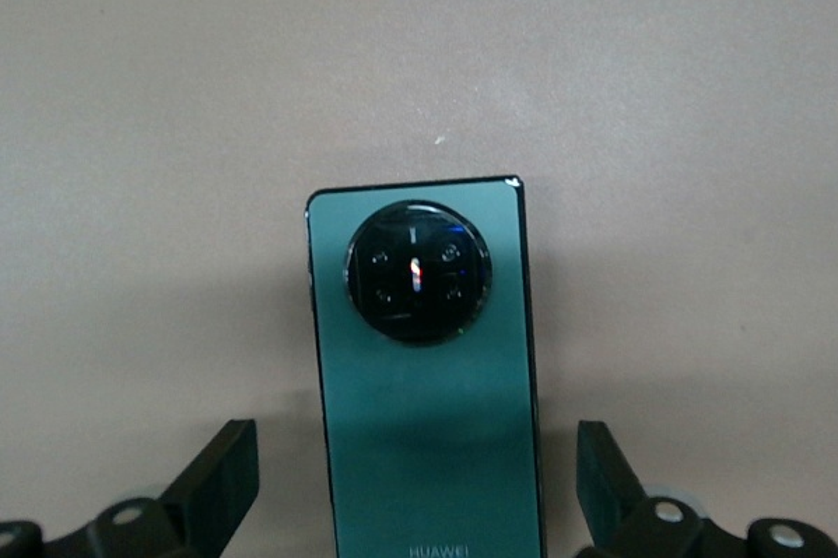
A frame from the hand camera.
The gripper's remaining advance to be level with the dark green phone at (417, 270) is 0.008 meters.
